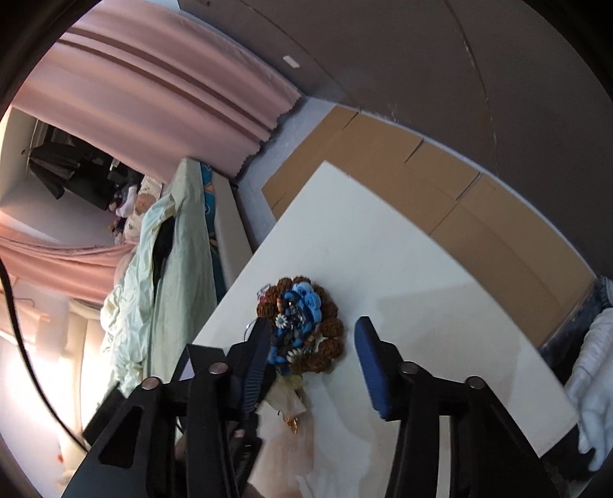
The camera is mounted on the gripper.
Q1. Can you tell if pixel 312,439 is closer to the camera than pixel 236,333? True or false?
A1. true

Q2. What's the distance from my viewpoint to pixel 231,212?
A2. 114.2 cm or so.

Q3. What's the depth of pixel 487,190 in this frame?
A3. I'd estimate 49.4 cm.

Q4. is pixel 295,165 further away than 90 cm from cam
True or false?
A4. true

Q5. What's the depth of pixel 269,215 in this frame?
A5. 118.0 cm from the camera.

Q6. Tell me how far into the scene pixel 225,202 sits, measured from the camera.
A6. 117.3 cm, roughly.

